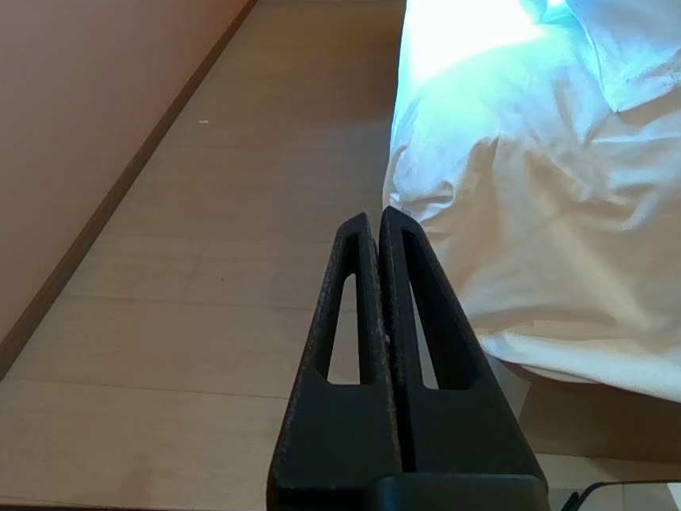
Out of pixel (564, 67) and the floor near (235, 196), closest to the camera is pixel (564, 67).
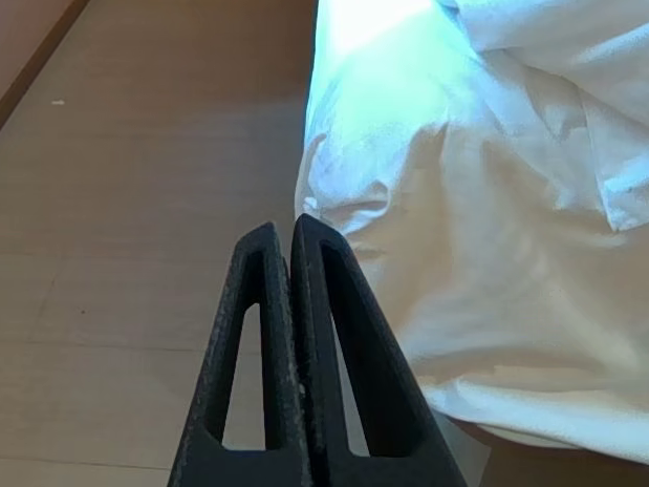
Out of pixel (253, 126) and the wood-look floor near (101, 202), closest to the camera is the wood-look floor near (101, 202).
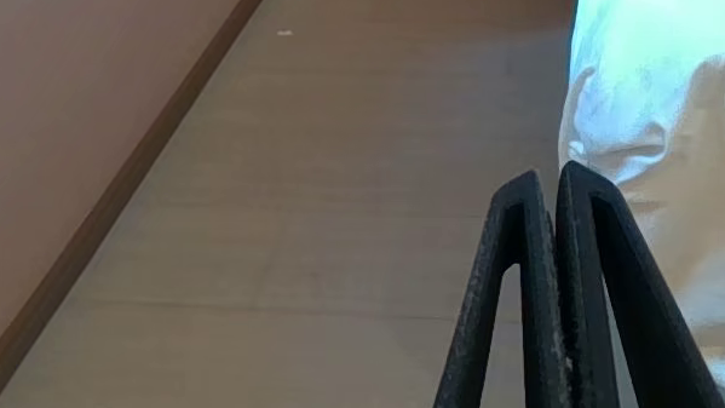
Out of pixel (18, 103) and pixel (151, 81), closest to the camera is pixel (18, 103).
